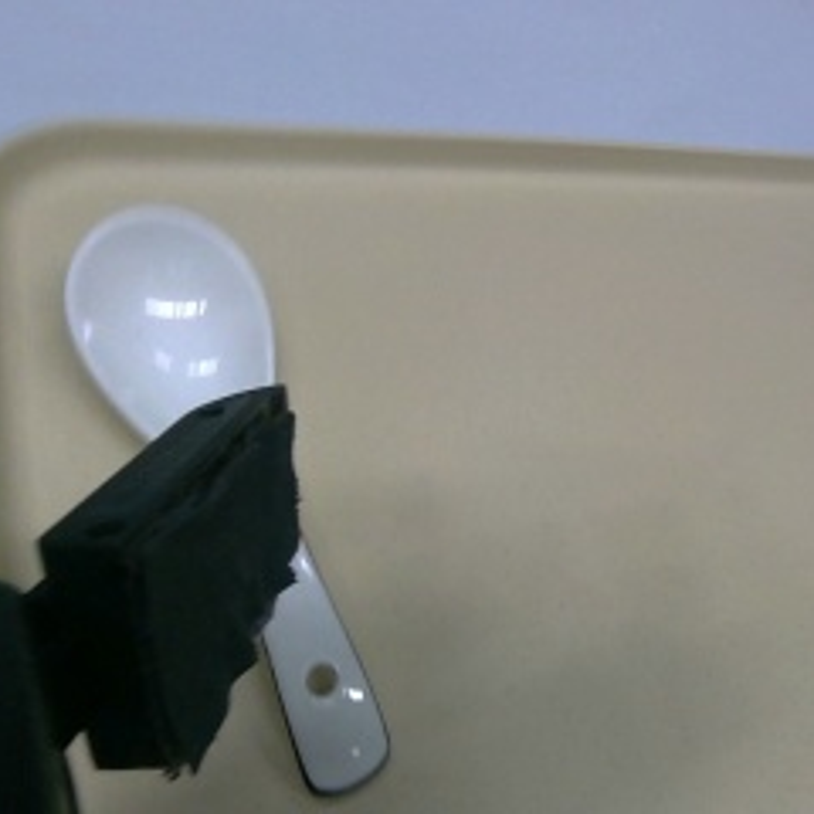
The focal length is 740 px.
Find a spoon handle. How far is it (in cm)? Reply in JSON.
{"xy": [327, 696], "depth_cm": 15.0}
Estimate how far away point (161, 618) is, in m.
0.06
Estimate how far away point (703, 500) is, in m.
0.21
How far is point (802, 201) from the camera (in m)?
0.34
